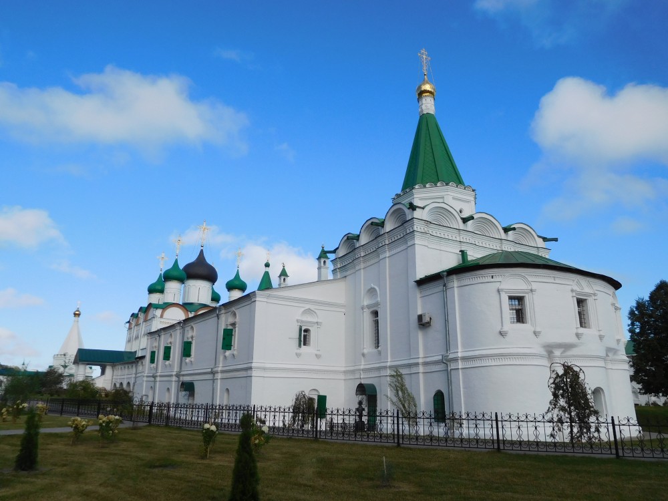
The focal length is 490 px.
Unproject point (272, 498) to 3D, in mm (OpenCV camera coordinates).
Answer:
(-932, 3745, 7375)

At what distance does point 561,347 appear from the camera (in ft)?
53.7

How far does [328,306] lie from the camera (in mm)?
22781

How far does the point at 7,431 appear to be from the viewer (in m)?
15.2

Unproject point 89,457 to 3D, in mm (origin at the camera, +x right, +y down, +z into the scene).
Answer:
(-5361, 4542, 10703)

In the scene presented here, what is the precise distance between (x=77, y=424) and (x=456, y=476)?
9.38 m

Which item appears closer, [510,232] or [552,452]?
[552,452]

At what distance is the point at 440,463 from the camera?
10188 millimetres

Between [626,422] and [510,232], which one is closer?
[626,422]

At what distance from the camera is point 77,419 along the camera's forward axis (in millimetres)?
12430

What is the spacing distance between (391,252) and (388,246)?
0.37 meters

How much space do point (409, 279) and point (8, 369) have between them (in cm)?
2606

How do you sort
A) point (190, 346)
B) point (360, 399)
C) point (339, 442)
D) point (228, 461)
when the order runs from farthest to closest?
point (190, 346) > point (360, 399) > point (339, 442) > point (228, 461)

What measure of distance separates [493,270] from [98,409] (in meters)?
15.8

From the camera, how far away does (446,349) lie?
17.3 metres

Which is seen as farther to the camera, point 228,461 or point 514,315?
point 514,315

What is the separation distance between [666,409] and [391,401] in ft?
84.6

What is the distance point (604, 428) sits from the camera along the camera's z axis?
610 inches

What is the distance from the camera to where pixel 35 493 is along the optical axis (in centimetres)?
748

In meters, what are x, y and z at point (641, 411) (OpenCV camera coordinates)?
(19.43, 10.19, 30.88)

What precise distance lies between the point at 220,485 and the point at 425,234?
1369 centimetres

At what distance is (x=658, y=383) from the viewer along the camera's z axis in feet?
84.5

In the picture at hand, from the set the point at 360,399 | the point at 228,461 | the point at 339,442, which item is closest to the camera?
the point at 228,461
